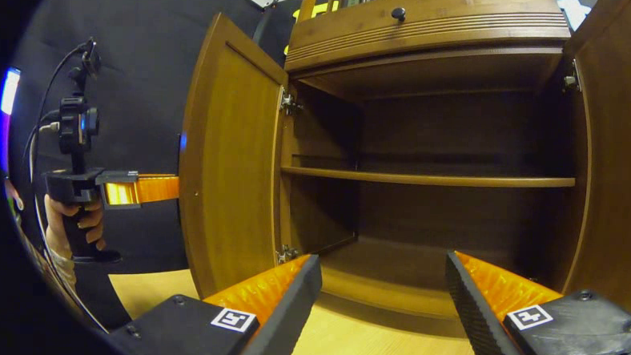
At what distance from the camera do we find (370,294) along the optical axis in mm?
457

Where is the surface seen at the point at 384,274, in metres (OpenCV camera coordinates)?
(0.145, 0.260, 0.544)

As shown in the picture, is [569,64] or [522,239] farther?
[522,239]

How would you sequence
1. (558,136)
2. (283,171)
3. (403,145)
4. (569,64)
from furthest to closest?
(403,145) → (283,171) → (558,136) → (569,64)

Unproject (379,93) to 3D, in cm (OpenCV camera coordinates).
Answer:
(15.9, -24.6, 61.3)

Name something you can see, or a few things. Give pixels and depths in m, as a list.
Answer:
- round knob (398, 14): 0.325 m
- brown wooden shoe cabinet (427, 27): 0.313 m

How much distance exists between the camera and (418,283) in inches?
18.97

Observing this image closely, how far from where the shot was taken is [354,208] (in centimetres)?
76.7

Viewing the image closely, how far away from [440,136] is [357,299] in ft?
1.57

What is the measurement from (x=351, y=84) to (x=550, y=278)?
1.988 feet

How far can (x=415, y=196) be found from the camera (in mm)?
678

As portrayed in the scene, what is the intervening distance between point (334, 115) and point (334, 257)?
0.42 meters

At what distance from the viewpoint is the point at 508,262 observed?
1.573ft

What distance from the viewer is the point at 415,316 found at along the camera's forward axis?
1.460ft

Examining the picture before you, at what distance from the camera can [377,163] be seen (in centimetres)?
70.1

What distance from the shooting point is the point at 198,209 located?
1.088ft

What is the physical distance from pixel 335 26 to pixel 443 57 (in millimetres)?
244

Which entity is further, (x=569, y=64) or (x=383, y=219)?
(x=383, y=219)
